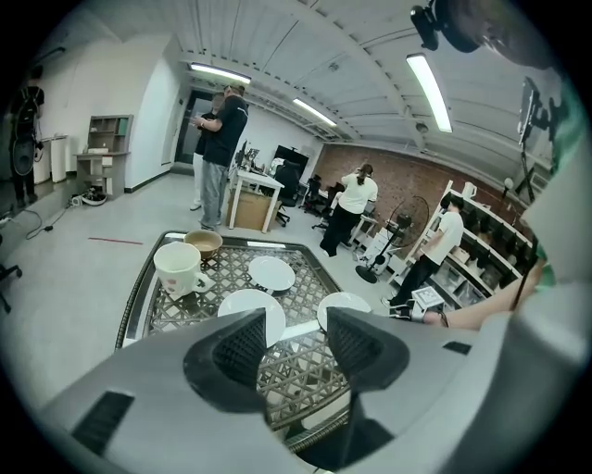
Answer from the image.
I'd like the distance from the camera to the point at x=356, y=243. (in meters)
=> About 3.472 m
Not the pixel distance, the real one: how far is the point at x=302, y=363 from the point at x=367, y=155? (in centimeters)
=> About 454.9 cm
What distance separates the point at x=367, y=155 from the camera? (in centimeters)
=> About 340.4 cm
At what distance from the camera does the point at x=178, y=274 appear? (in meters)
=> About 0.218 m
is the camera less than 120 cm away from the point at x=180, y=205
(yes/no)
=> No
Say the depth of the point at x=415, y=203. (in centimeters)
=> About 239.0 cm
